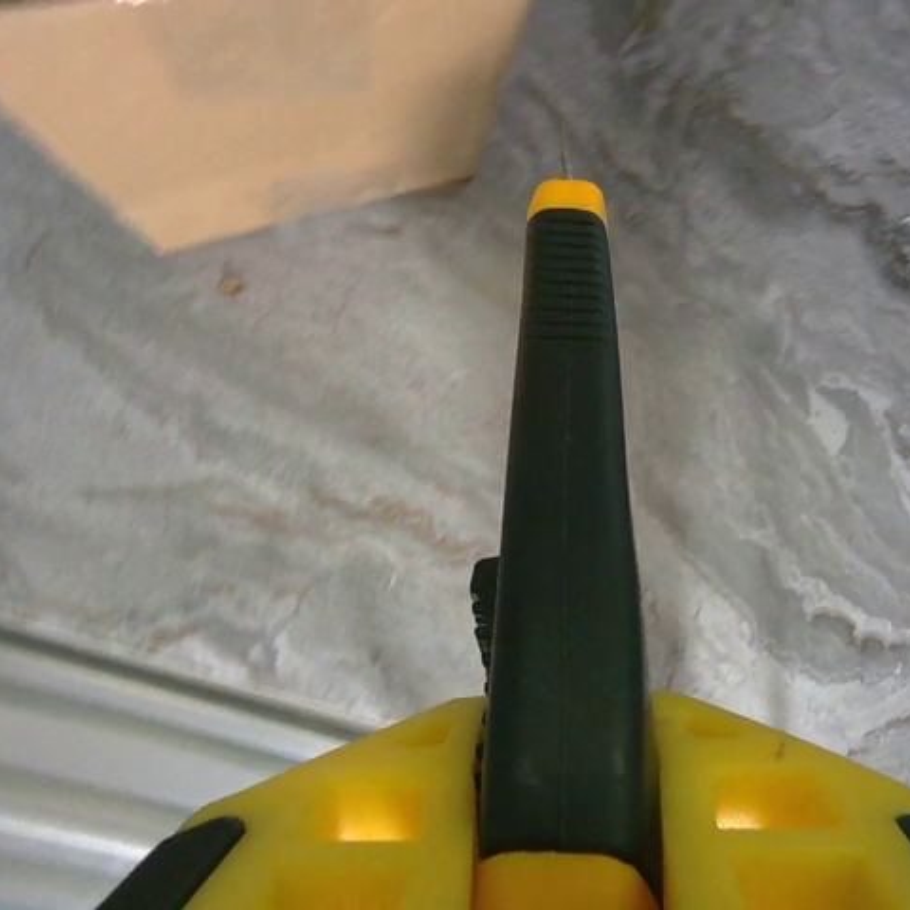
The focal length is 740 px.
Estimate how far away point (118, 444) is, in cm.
28.7
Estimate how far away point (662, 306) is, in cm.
35.3
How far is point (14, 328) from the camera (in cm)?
27.7
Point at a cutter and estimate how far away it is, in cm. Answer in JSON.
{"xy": [562, 436], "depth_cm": 8.7}
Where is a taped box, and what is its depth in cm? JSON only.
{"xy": [237, 97], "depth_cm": 19.6}
